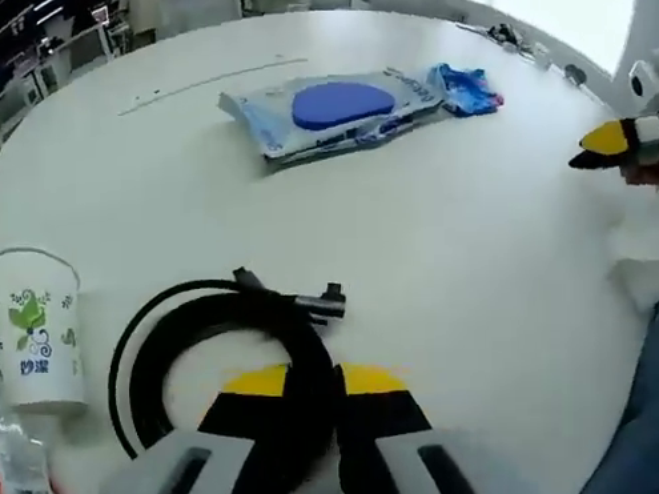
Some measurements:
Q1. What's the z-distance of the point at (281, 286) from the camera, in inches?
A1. I'd estimate 5.9 inches.

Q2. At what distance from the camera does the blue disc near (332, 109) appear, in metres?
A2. That's 0.234 metres.

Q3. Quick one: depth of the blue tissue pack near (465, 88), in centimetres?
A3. About 30.9 centimetres from the camera.

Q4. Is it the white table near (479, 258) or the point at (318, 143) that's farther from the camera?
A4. That would be the point at (318, 143).

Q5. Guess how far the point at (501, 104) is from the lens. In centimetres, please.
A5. Roughly 30.5 centimetres from the viewpoint.

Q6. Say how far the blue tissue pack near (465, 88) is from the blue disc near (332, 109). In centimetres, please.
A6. Estimated: 22.1 centimetres.

